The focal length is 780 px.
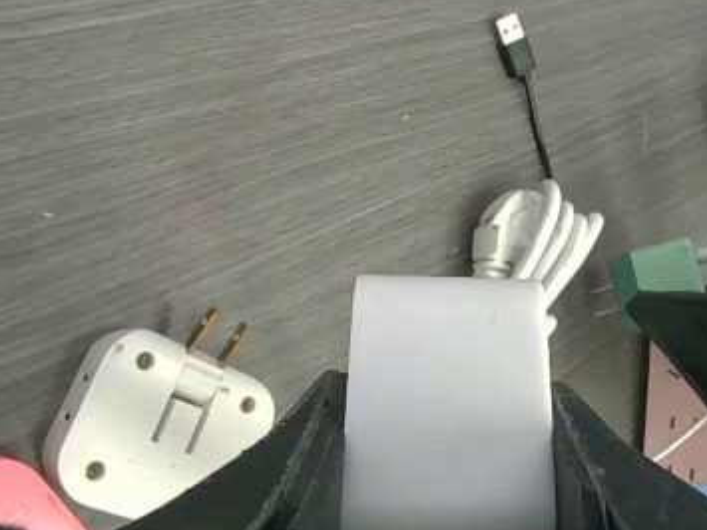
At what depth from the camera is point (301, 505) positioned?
0.088 meters

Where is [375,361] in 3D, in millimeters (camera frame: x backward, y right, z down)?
(-121, 4, 15)

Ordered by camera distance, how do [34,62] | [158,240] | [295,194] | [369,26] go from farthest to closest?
[369,26]
[295,194]
[158,240]
[34,62]

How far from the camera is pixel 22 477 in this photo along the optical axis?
233 mm

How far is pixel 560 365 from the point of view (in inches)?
15.90

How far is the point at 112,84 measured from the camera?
27.1 centimetres

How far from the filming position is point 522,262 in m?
0.352

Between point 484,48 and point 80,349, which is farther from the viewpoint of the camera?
point 484,48

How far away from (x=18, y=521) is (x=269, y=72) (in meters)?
0.175

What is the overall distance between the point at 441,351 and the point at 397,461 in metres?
0.018

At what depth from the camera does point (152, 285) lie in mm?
276

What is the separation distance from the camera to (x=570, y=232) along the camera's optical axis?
1.200 feet

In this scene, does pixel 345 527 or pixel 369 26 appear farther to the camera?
pixel 369 26

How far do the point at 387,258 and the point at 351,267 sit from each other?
0.063ft

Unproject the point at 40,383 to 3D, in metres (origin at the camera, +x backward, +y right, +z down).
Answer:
(-0.254, -0.095, 0.037)

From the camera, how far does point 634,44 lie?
0.456 meters

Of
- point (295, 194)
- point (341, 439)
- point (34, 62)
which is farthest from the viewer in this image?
point (295, 194)

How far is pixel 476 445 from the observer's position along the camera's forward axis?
0.112m

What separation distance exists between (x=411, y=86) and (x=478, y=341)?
0.247 m

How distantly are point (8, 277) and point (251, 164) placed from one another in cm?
9.2

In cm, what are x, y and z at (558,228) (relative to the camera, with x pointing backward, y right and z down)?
(-36.1, 9.7, -1.7)

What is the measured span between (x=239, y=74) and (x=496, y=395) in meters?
0.214

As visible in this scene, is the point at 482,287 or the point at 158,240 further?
the point at 158,240
